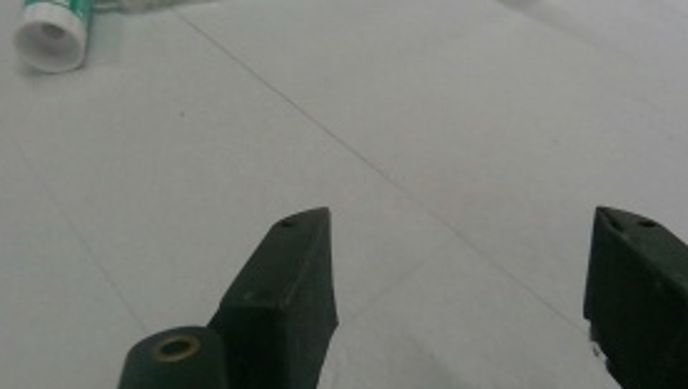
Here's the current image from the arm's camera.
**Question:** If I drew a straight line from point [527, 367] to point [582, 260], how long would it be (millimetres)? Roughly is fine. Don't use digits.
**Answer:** forty-three millimetres

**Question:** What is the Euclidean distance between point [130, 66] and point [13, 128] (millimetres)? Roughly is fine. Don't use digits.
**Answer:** fifty-three millimetres

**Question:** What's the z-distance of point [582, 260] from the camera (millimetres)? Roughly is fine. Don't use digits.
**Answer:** one hundred sixty-six millimetres

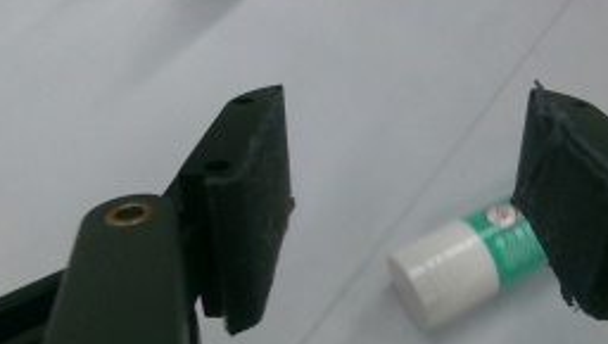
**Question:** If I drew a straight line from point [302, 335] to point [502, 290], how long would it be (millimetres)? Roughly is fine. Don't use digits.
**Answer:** sixty-eight millimetres

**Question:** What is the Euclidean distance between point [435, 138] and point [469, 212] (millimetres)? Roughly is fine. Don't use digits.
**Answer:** thirty-three millimetres

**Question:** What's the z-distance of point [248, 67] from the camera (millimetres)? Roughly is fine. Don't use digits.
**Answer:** two hundred twenty-seven millimetres

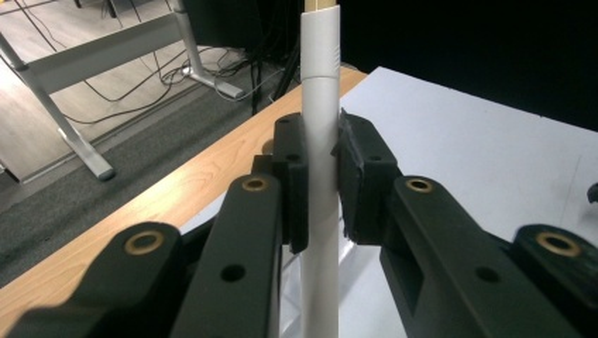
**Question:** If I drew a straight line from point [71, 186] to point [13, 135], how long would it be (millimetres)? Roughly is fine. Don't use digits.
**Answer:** five hundred seventy-seven millimetres

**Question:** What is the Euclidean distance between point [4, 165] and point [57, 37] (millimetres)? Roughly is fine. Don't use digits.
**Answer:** one thousand four hundred seventy-five millimetres

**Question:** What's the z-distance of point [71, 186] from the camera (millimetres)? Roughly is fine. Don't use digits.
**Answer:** one thousand two hundred forty-two millimetres

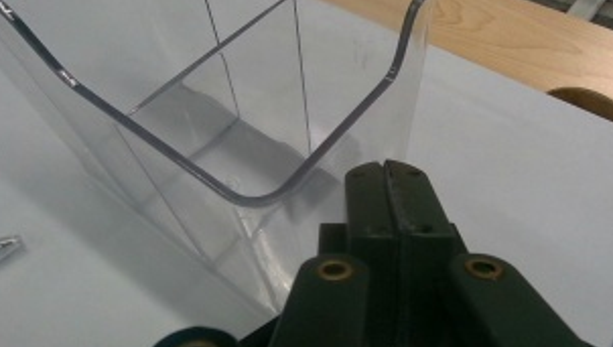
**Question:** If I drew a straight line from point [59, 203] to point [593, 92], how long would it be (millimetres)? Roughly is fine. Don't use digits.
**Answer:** two hundred sixty-four millimetres

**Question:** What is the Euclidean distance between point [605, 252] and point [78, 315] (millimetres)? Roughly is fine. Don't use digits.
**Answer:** one hundred ninety millimetres

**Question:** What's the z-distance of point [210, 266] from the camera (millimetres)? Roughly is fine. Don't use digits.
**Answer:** one hundred sixty-one millimetres

